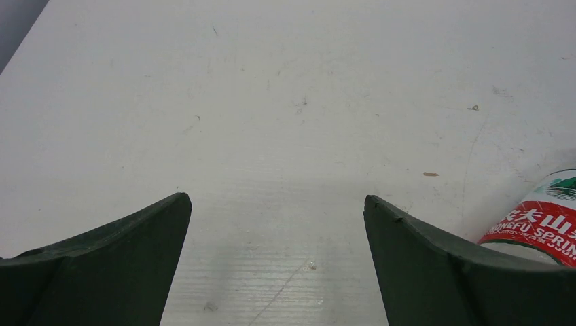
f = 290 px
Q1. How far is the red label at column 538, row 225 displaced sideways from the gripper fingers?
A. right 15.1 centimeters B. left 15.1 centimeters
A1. A

